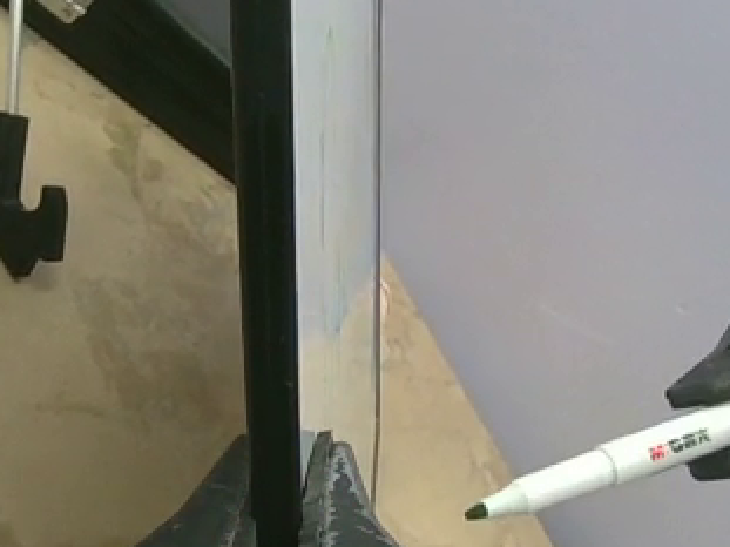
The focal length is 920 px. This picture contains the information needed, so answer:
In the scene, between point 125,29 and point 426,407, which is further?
point 426,407

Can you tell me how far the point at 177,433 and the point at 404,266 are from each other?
1.332 feet

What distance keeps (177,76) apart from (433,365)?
0.983 ft

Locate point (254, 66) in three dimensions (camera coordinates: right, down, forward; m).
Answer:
(-0.012, -0.022, 0.099)

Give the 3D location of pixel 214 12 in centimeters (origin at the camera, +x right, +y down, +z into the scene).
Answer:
(-9.1, -15.7, 56.0)

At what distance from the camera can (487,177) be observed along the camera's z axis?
0.753 m

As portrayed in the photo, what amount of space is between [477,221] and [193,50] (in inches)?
12.31

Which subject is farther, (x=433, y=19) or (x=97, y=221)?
(x=433, y=19)

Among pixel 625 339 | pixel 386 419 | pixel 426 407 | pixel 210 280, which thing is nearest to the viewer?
pixel 210 280

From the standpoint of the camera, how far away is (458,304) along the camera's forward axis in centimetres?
76.3

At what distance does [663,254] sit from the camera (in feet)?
2.289

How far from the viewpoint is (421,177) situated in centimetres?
77.7

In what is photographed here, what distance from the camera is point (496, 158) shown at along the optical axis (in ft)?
2.462

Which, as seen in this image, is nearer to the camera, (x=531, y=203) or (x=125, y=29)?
(x=125, y=29)

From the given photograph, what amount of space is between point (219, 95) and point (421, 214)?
0.892 ft

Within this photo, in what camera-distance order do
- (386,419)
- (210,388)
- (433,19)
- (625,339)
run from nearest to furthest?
(210,388)
(386,419)
(625,339)
(433,19)

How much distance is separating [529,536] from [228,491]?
59.8 cm

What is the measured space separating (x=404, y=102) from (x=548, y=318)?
21.8 centimetres

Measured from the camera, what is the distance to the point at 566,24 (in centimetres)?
72.6

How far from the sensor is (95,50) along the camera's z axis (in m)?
0.511

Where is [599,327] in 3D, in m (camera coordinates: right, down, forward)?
(0.182, 0.043, 0.717)

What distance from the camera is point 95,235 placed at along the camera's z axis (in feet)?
1.432

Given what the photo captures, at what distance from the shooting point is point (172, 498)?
37.5cm
